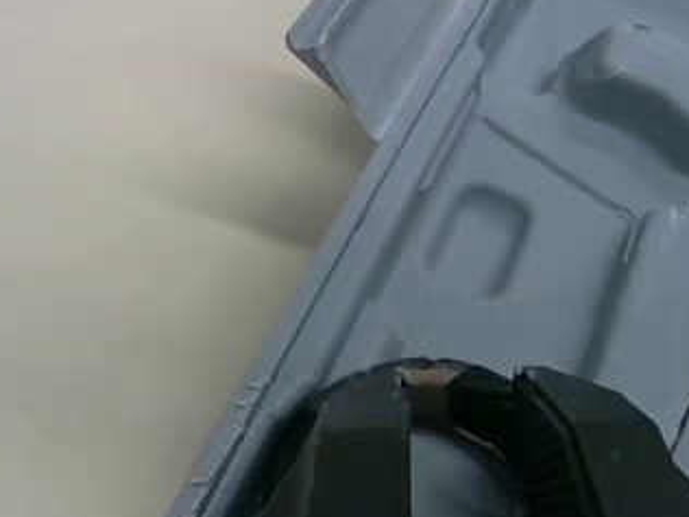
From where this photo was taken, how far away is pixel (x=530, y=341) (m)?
0.129 m
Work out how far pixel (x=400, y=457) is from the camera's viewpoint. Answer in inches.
3.0 in
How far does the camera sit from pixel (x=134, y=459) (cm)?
12.3 cm
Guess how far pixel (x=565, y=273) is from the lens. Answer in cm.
13.8 cm
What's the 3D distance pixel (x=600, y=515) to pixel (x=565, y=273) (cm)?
7.5 cm
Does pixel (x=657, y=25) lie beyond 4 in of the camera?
yes
